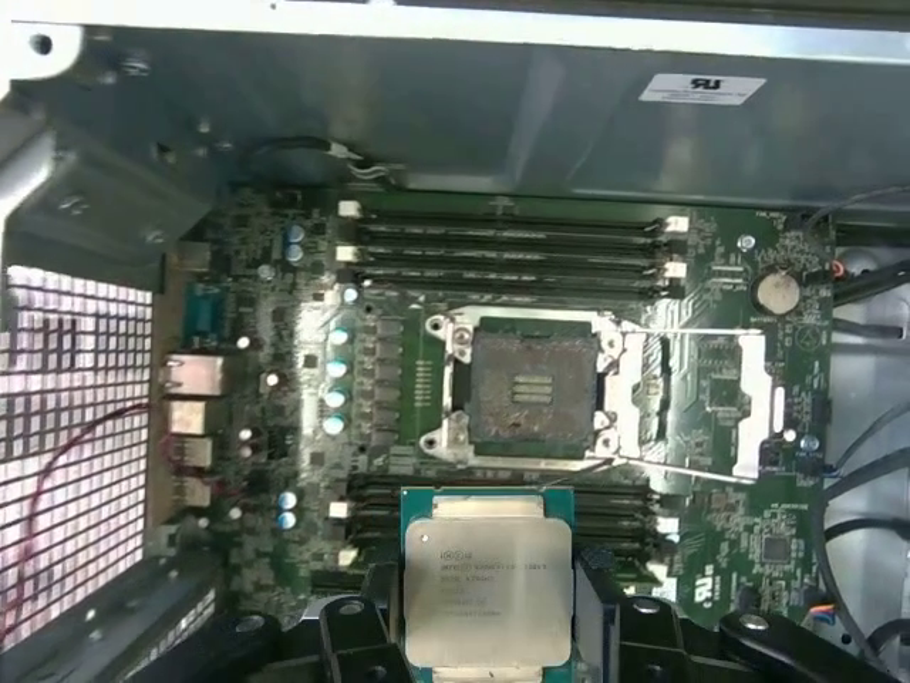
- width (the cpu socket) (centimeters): 8.8
